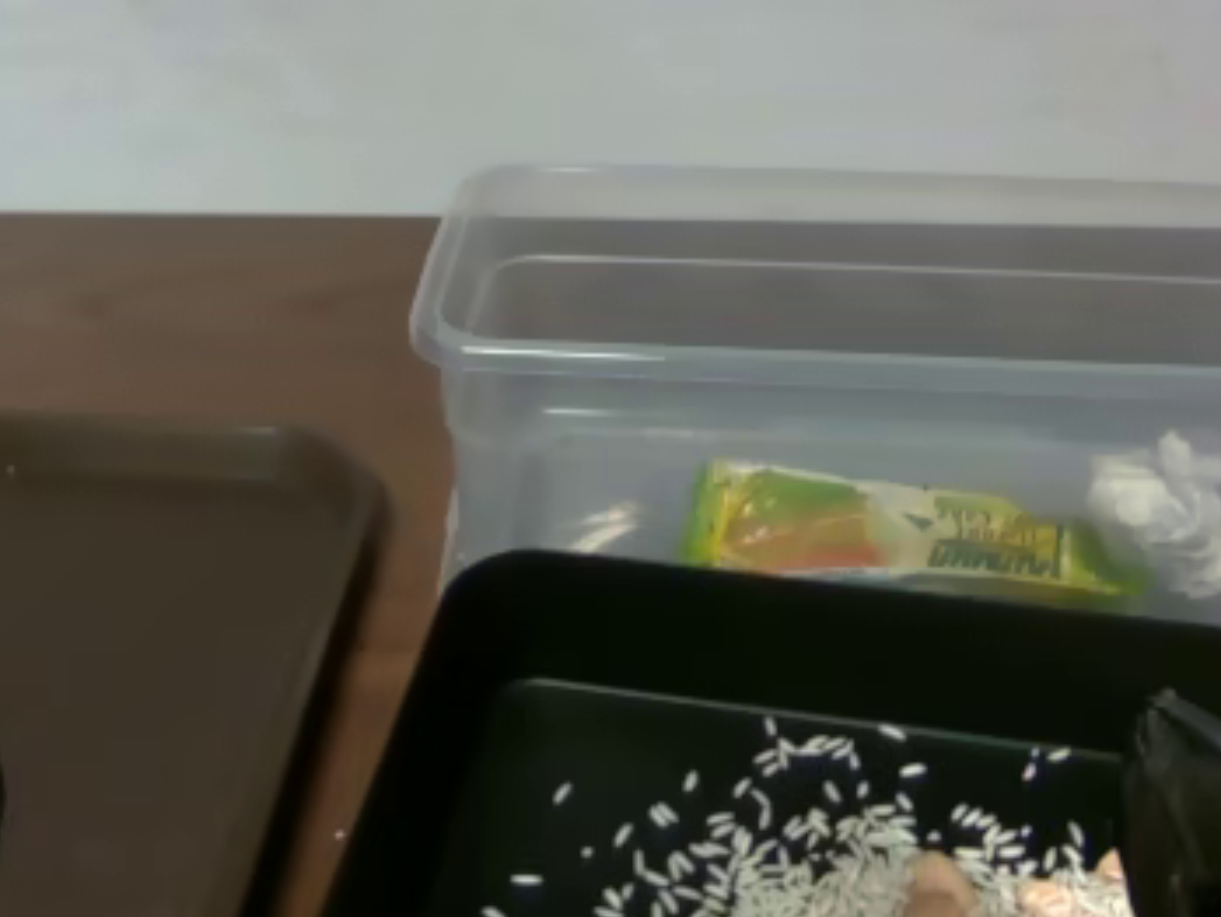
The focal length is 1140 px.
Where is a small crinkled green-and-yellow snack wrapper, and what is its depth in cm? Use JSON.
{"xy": [788, 523], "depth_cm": 32.5}
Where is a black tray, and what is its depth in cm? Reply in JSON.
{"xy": [610, 666], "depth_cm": 32.2}
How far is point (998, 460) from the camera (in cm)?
31.6
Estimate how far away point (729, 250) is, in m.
0.394
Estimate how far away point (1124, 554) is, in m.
0.319
